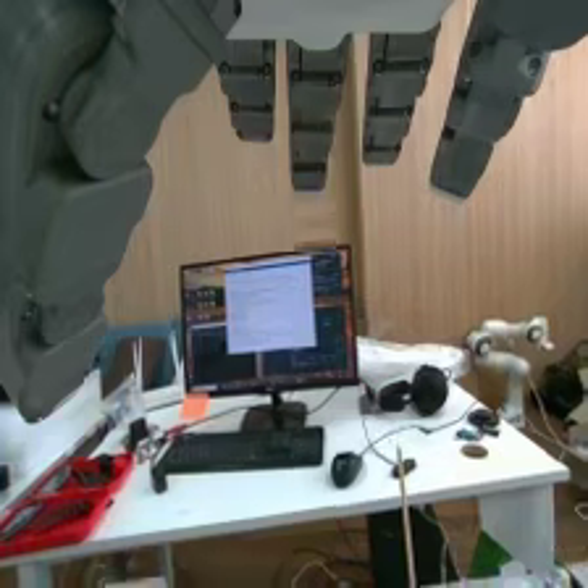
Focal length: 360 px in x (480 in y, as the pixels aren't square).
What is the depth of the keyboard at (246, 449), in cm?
97.0
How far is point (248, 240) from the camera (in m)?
2.793
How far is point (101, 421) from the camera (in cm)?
130.7
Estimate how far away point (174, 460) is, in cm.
94.4
